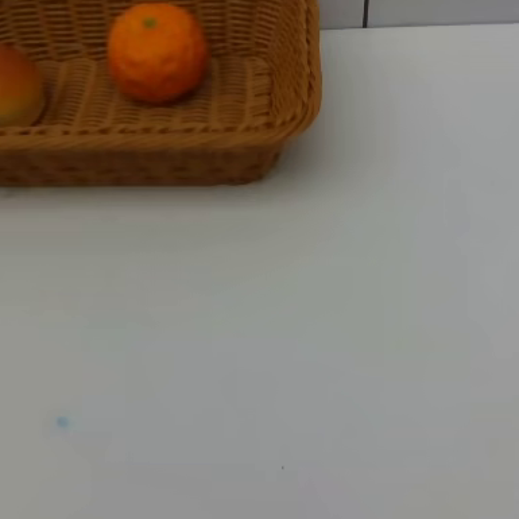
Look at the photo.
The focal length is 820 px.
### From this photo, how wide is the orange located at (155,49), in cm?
approx. 6.9 cm

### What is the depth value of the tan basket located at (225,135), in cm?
approx. 48.9 cm

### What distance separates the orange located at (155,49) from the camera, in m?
approx. 0.560 m

